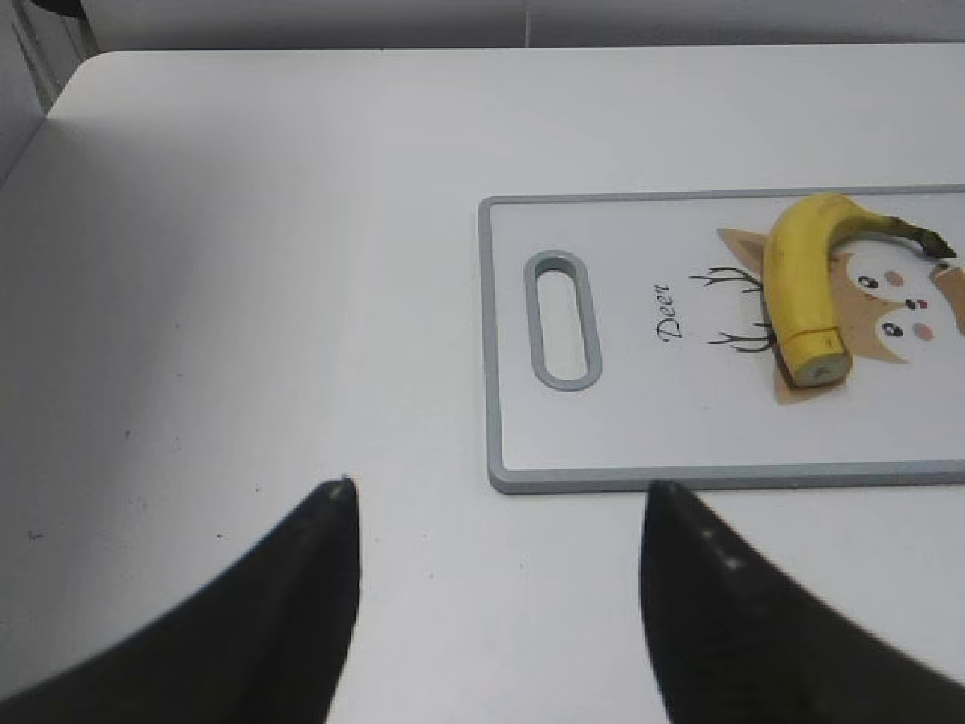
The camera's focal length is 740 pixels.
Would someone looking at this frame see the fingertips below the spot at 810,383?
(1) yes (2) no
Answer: (1) yes
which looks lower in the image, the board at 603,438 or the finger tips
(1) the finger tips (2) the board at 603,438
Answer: (1) the finger tips
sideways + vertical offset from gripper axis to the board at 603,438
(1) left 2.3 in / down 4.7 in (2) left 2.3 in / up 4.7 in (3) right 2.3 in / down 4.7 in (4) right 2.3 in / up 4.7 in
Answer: (3) right 2.3 in / down 4.7 in
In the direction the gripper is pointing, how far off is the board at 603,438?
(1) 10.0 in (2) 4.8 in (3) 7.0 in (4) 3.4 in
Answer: (1) 10.0 in
